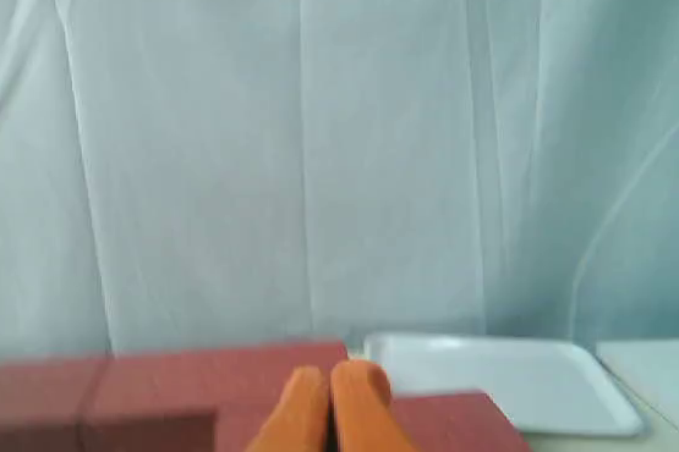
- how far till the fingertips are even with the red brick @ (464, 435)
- To be level with the red brick @ (464, 435), the gripper must still advance 28.1 cm.
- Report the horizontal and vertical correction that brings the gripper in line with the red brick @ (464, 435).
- To aim the arm at the red brick @ (464, 435), jog it 10.1 cm right and 22.0 cm down.
